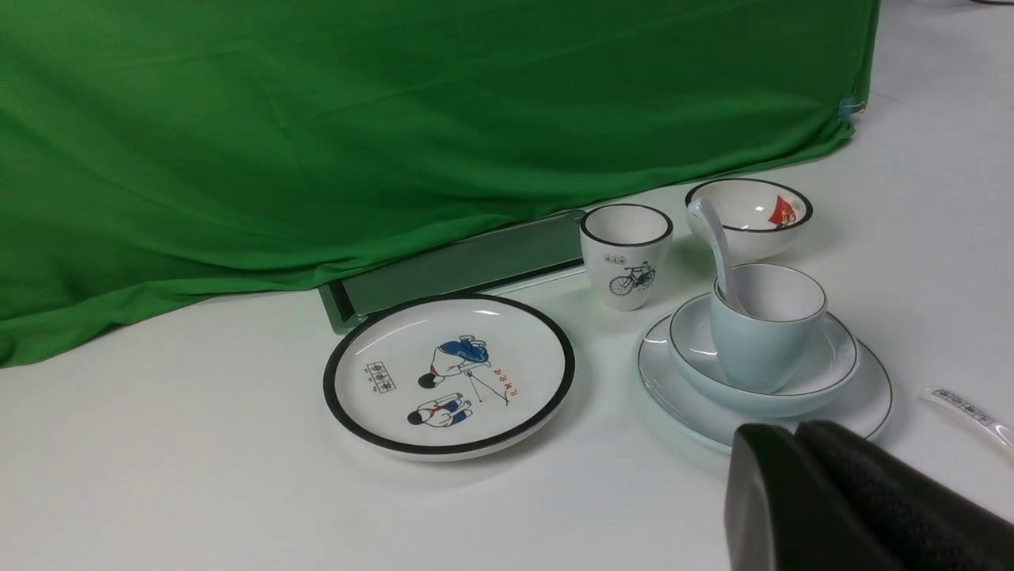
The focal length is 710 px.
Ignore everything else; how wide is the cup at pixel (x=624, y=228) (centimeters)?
around 6.7 cm
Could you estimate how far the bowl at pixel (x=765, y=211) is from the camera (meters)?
around 0.697 m
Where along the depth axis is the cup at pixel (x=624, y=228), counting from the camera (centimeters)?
around 62.3 cm
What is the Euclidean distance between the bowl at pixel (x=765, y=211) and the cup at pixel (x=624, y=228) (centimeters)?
around 16.7 cm
